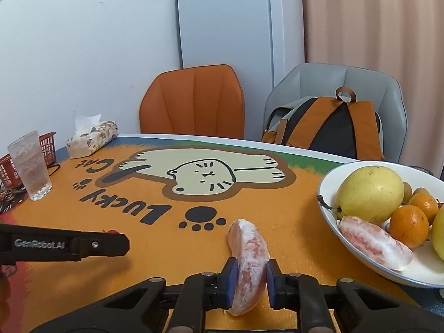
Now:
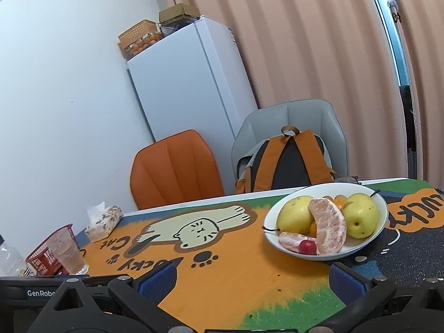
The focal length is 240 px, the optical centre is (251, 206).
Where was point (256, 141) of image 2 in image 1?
[301, 95]
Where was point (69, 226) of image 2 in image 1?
[51, 134]
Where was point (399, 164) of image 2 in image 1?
hidden
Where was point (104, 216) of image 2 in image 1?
[93, 129]
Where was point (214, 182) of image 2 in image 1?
[235, 125]
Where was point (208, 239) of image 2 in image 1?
[216, 189]
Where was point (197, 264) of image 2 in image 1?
[189, 224]
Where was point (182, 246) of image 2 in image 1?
[175, 190]
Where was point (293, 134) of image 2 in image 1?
[347, 100]
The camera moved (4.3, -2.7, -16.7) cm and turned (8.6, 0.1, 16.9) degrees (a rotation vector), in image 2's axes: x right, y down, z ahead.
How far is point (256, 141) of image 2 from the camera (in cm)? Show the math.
Match in image 1: (301, 95)
Lens distortion: too large to triangulate
Estimated depth ≈ 94.4 cm
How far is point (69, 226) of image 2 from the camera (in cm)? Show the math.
Match in image 1: (51, 134)
Lens distortion: too large to triangulate
Estimated depth ≈ 65.1 cm
